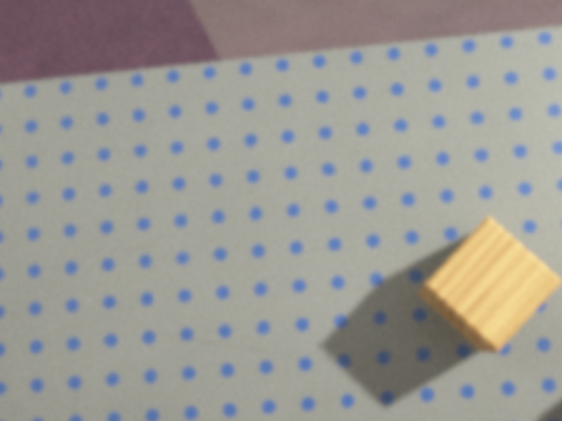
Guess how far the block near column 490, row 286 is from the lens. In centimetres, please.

22.5

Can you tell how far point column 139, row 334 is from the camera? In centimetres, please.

27.4

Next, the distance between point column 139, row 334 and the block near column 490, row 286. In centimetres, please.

14.4

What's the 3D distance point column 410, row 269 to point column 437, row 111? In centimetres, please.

6.9

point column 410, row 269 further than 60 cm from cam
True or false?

false

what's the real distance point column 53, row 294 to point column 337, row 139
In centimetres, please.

13.8

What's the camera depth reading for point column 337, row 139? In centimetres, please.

28.0

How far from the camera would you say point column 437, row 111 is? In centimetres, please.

27.6

